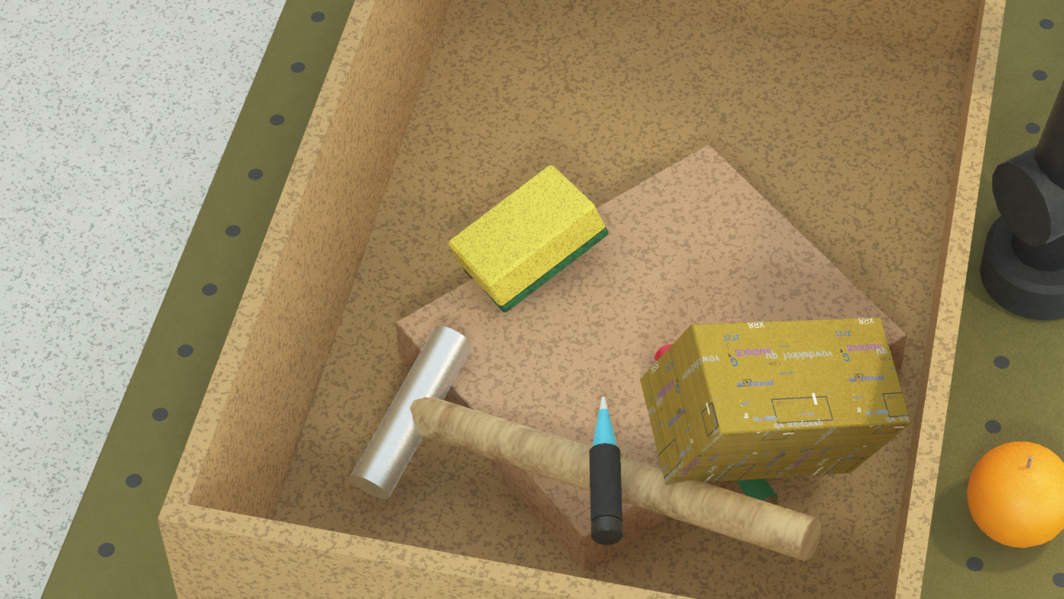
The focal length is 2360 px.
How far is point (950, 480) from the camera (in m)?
1.465
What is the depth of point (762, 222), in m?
1.541
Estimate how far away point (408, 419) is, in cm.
143.4
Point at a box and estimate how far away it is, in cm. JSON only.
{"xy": [773, 399], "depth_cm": 130.9}
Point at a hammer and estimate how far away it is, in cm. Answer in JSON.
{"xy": [555, 458], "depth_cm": 138.4}
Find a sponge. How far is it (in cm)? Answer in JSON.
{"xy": [528, 238], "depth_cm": 148.8}
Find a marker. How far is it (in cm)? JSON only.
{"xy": [605, 483], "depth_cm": 134.0}
